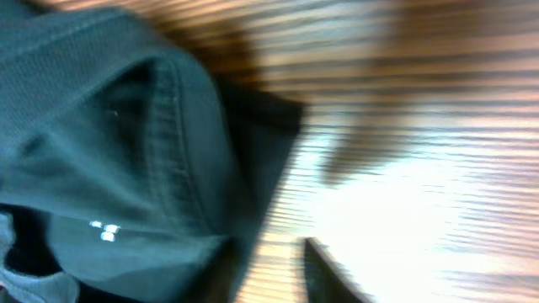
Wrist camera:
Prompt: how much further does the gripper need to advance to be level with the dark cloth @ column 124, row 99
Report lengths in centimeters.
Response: approximately 2.1 centimeters

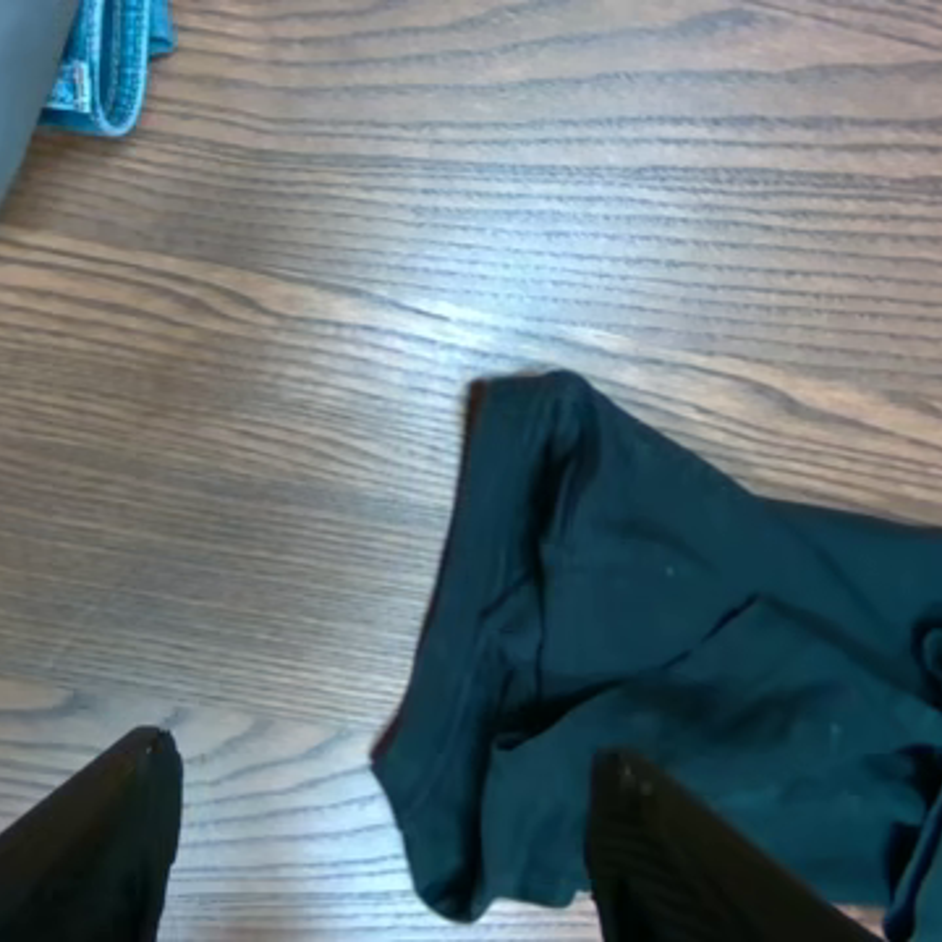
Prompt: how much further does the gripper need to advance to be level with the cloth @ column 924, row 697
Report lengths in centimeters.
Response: approximately 18.8 centimeters

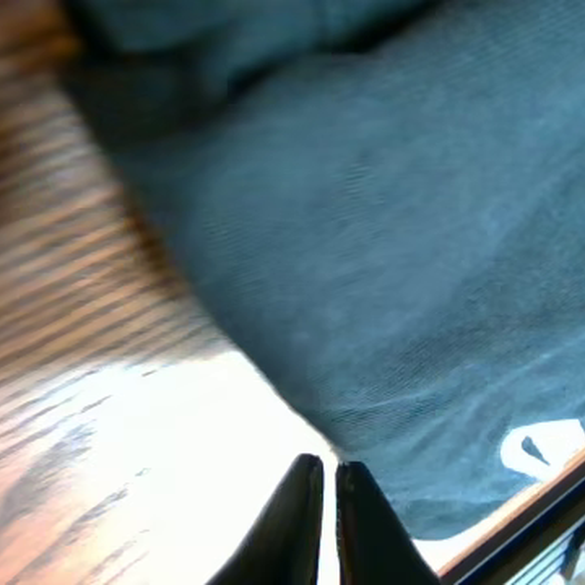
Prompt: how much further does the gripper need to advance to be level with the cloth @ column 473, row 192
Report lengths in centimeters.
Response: approximately 2.3 centimeters

